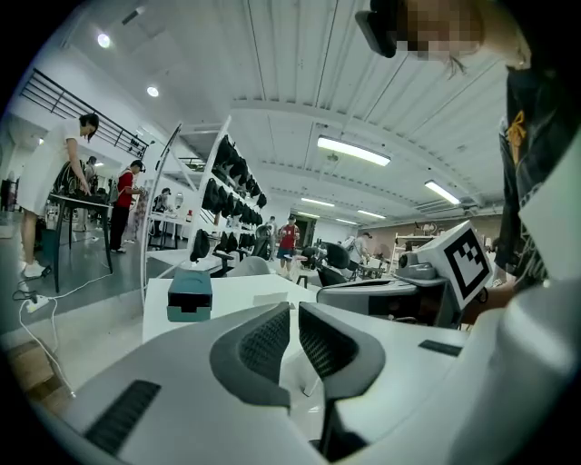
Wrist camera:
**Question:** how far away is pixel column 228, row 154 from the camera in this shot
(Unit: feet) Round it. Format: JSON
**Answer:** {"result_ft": 3}

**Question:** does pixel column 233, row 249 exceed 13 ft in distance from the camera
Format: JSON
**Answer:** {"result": false}

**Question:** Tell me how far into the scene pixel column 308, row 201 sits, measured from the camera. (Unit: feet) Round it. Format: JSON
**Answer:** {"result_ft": 15}

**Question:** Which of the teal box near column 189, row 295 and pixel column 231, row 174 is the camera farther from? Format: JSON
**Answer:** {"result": "pixel column 231, row 174"}

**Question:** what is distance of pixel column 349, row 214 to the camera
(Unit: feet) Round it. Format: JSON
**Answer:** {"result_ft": 15}

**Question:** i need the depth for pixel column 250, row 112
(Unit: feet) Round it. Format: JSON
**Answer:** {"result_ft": 5}

